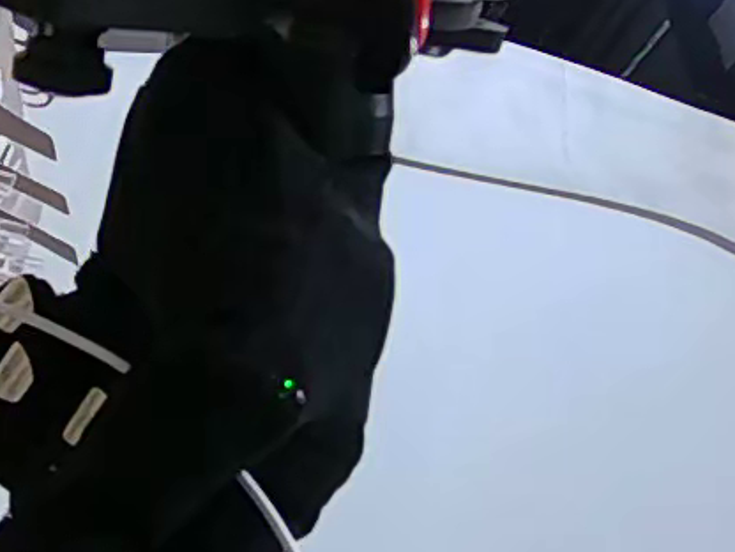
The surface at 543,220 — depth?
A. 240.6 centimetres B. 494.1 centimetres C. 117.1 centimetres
C.
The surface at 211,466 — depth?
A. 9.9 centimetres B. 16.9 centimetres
B.
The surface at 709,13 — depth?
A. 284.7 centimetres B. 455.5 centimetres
B.
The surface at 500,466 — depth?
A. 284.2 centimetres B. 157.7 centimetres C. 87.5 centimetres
C.
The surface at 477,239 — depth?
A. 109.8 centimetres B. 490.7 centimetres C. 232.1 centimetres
A.
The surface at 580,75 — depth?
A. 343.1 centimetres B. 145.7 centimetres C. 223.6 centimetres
B.
